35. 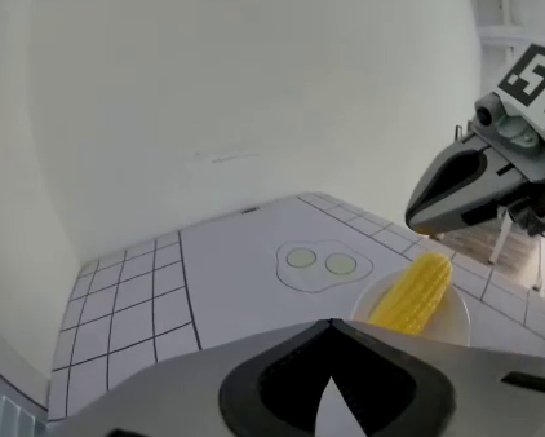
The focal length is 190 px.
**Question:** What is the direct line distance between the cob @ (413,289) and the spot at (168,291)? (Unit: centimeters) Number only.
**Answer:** 30.0

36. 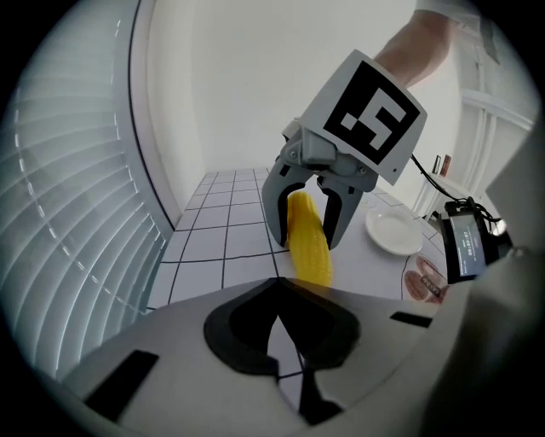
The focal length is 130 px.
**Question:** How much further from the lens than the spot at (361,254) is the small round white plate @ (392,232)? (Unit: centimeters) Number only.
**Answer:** 2.9

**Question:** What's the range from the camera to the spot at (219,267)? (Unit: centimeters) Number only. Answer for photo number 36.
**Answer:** 14.8

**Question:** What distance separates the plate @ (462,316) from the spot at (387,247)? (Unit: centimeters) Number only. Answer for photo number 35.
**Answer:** 15.7

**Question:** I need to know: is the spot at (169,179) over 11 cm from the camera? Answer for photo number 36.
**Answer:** yes

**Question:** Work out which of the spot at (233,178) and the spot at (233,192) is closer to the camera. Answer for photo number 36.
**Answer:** spot at (233,192)

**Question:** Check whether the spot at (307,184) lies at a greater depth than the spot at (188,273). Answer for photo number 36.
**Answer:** yes

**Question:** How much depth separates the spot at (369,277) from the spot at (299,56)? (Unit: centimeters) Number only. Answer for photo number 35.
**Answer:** 17.3

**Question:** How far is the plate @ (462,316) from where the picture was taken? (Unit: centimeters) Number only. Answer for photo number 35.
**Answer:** 12.6

